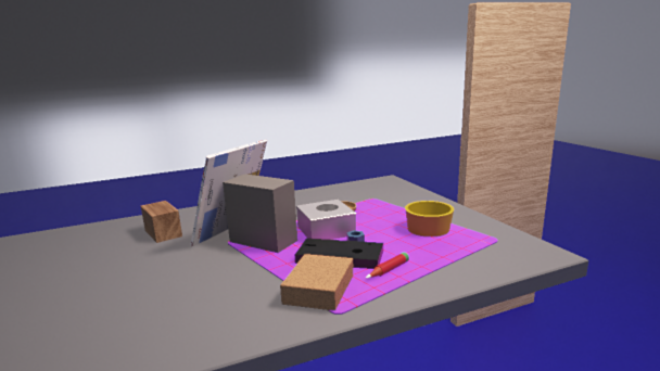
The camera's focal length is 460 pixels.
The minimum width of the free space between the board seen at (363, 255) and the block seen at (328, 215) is 13 millimetres.
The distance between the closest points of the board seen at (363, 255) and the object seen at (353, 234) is 18 millimetres.
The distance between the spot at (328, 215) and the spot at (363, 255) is 116 millimetres.
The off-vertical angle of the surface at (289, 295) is 0°.
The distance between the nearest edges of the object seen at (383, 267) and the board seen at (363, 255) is 6 millimetres.
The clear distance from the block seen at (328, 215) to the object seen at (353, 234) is 9 millimetres.
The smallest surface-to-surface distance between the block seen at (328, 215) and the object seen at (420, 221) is 84 millimetres.
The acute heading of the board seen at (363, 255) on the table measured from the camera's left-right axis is 14°.
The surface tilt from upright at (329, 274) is 90°.
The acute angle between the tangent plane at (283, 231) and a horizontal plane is 90°.
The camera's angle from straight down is 74°.
